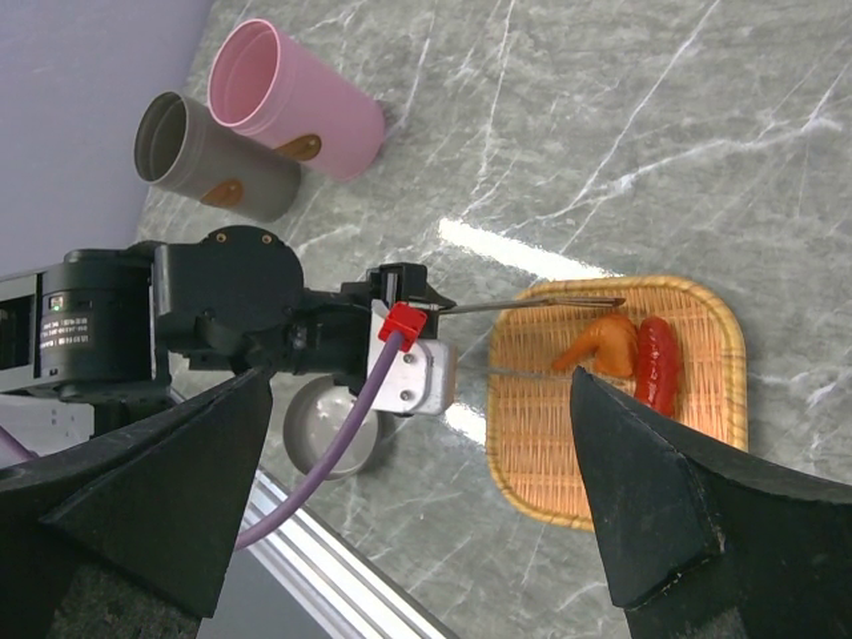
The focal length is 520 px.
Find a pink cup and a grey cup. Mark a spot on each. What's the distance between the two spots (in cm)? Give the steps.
Pink cup: pixel (273, 93), depth: about 47.4 cm
Grey cup: pixel (188, 156), depth: about 53.9 cm
Gap across the image: about 11.5 cm
Depth gap = 53.9 - 47.4 = 6.5 cm
Distance = sqrt(gap across the image^2 + depth gap^2) = sqrt(11.5^2 + 6.5^2) = 13.2 cm
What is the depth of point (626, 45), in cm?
46.2
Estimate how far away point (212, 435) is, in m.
0.111
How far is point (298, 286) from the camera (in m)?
0.268
